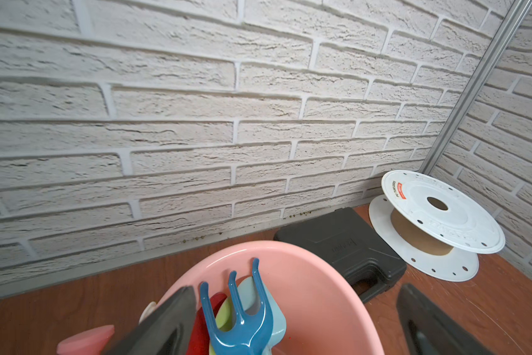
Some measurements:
Prompt: distance from fingertips to the green spade @ (x=225, y=313)?
Response: 208 millimetres

Prompt: Do we move right or left to line up with the blue rake @ (x=241, y=321)?
Response: left

Prompt: How far away along the pointing direction is the blue rake @ (x=241, y=321) from the gripper fingertips?
Response: 83 millimetres

Prompt: In the image, to point at the blue rake @ (x=241, y=321), up or down for the end effector?
Response: down

